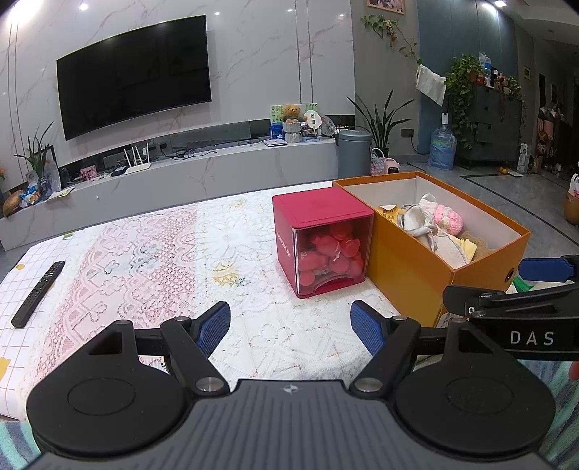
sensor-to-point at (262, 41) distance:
1.54m.
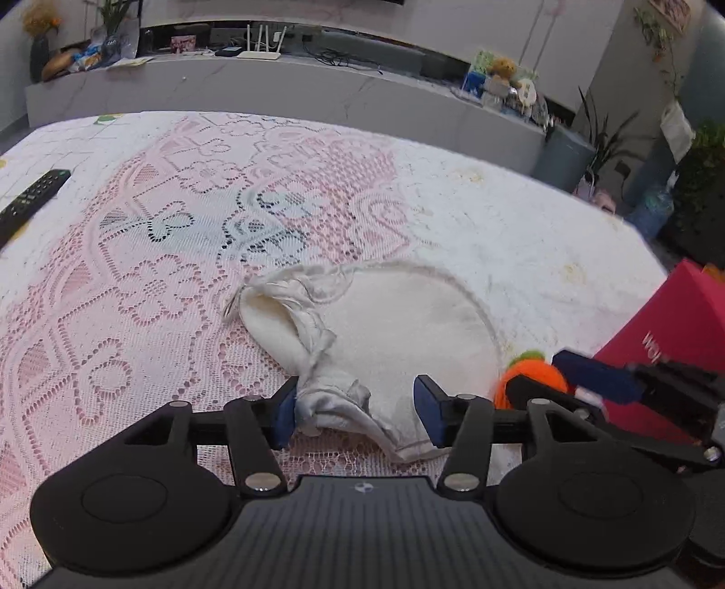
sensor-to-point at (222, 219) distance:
0.23m.
